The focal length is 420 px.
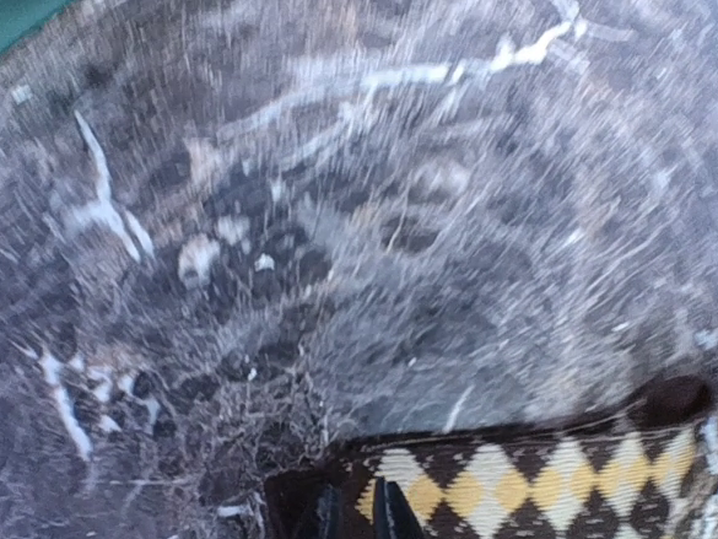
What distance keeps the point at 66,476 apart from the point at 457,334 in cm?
14.4

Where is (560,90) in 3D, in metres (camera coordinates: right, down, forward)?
(0.091, -0.080, 0.163)

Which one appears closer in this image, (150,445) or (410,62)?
(150,445)

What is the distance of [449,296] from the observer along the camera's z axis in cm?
13.7

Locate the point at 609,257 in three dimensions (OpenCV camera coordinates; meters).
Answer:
(0.100, -0.005, 0.149)

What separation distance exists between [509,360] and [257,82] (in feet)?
0.444

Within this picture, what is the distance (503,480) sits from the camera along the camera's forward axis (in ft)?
0.394

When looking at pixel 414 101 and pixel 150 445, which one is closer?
pixel 150 445

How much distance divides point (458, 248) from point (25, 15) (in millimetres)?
227

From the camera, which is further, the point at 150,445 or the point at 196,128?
the point at 196,128

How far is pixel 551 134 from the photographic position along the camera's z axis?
0.514 ft

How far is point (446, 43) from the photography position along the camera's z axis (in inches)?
6.29

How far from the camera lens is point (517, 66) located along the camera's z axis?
0.532 feet

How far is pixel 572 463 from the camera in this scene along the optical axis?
0.403 ft

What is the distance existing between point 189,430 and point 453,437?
8.5 centimetres

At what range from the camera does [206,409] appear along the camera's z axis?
4.75 inches

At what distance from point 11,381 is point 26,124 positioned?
0.104 m

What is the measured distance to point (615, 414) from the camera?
0.446 feet

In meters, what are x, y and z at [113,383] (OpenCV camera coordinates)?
(-0.080, 0.037, 0.118)

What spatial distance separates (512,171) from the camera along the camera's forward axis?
0.150 m

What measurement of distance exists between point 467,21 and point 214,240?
5.70 inches
